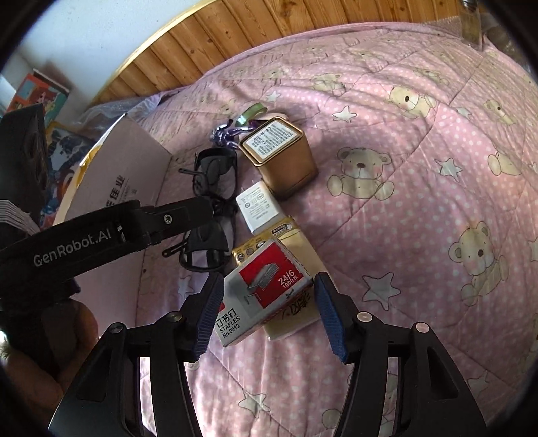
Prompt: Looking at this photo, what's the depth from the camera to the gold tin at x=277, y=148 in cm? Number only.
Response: 15.2

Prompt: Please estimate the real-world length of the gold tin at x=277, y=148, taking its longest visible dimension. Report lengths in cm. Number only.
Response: 6.6

